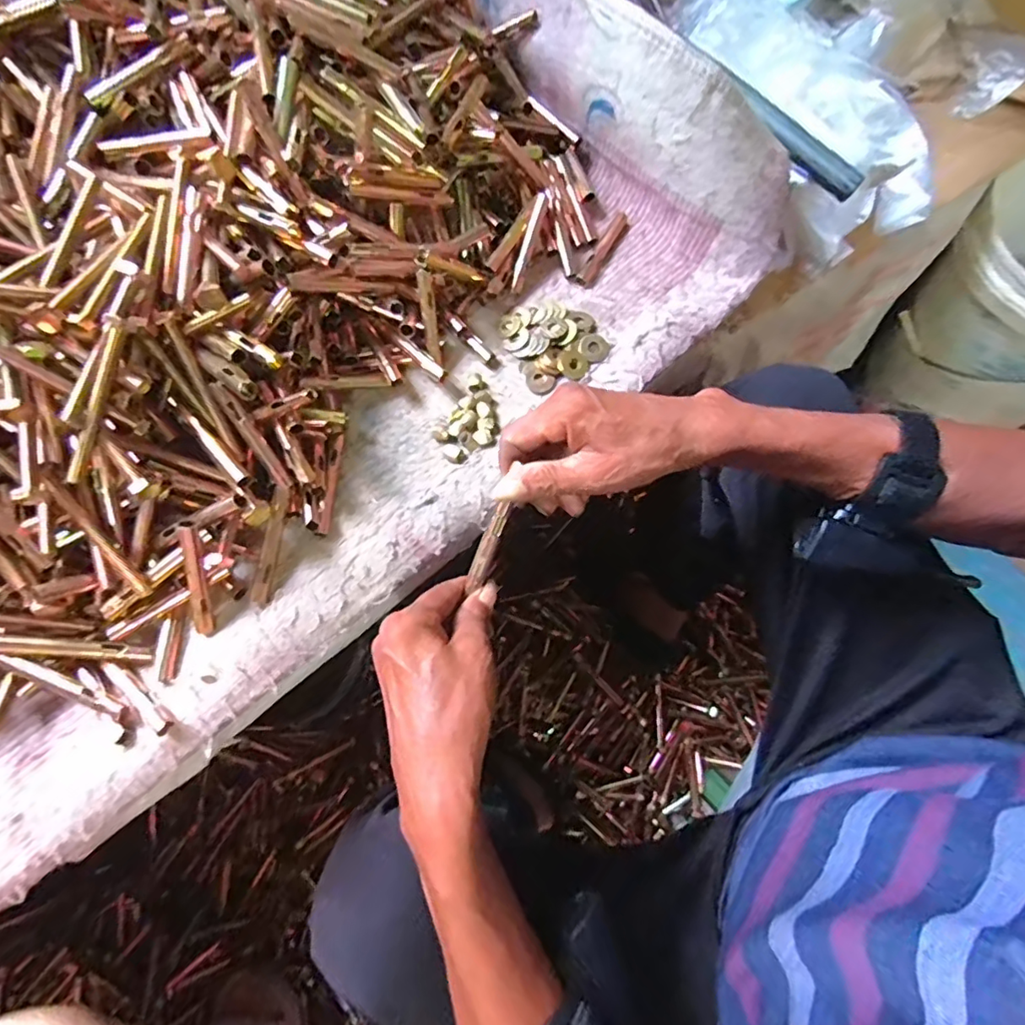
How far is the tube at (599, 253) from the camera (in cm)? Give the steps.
Edge pixels: (626, 214), (580, 286)
Real size: about 7.7 cm
Size in pixels = sqrt((626 - 580)^2 + (286 - 214)^2) = 85 px
Focal length: about 550 px
Depth = focal length * real size / size in pixels = 550 * 7.7 / 85 = 49.8 cm
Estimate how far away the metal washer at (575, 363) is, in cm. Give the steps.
Edge pixels: (557, 366), (590, 366)
Real size: about 2.8 cm
Size in pixels = 590 - 557 = 33 px
Depth = focal length * real size / size in pixels = 550 * 2.8 / 33 = 46.7 cm
